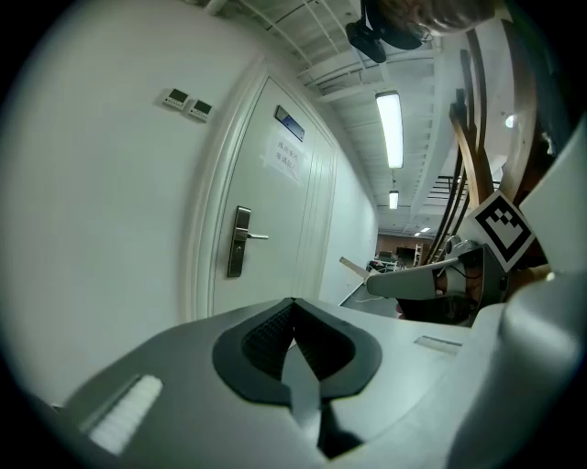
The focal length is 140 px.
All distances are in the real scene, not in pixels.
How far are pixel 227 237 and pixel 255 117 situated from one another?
0.609 meters

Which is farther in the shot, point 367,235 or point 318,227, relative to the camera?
point 367,235

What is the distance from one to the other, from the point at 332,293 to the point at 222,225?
5.006 feet

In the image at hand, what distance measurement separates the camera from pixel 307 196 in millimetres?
967

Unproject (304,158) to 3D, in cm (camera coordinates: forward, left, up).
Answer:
(90.2, -8.3, 51.1)

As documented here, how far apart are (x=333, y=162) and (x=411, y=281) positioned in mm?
1354

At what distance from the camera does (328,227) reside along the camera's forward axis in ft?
3.986

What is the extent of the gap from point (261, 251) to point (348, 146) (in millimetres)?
1774

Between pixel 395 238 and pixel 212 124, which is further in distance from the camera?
pixel 395 238

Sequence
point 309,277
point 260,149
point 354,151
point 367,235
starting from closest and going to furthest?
1. point 260,149
2. point 309,277
3. point 354,151
4. point 367,235

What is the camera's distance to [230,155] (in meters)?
0.510

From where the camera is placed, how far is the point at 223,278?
557 millimetres

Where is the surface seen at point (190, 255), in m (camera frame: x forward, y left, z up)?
(0.437, 0.375, -0.085)

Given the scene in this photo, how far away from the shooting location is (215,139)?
0.448 meters

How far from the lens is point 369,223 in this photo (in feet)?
9.344

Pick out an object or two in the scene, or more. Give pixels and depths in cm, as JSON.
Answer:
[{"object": "lock", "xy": [238, 243], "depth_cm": 59.5}]

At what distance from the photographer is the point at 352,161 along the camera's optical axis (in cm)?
172.4

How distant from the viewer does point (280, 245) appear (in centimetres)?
81.0
